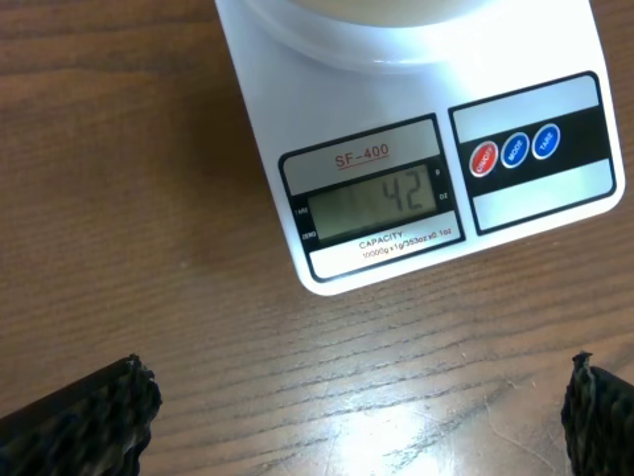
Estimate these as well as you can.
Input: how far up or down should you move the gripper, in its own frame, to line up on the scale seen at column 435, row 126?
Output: 3.6cm up.
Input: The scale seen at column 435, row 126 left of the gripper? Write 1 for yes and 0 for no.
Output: 0
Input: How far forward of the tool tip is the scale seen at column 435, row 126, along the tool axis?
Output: Roughly 10.8cm.
